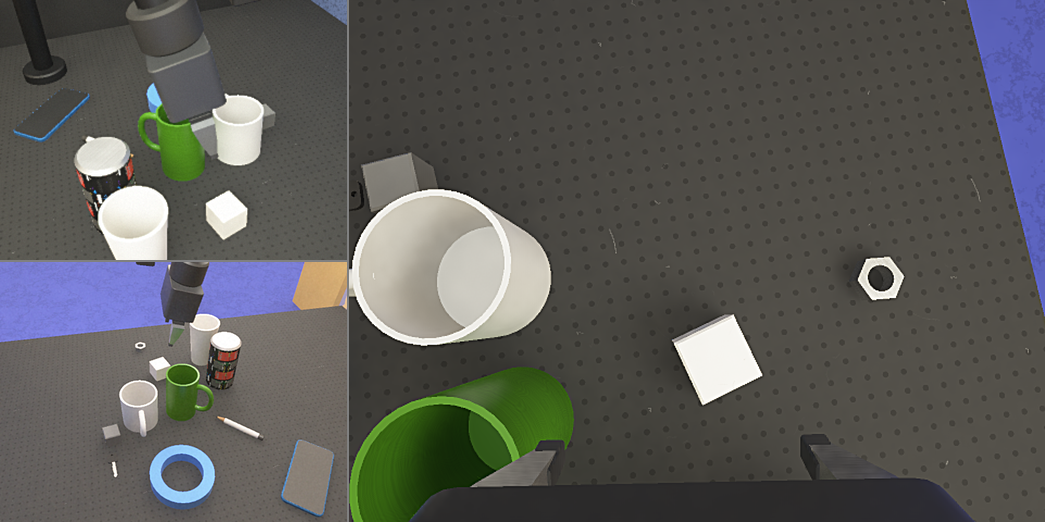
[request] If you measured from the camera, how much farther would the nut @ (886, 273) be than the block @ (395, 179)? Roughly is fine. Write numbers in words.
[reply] Four centimetres
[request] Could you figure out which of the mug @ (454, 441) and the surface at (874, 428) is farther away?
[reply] The surface at (874, 428)
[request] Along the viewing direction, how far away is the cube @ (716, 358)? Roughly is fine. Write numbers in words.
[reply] Twenty-five centimetres
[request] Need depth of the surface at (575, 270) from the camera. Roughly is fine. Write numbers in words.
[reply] Twenty-eight centimetres
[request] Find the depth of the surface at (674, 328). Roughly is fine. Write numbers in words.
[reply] Twenty-eight centimetres
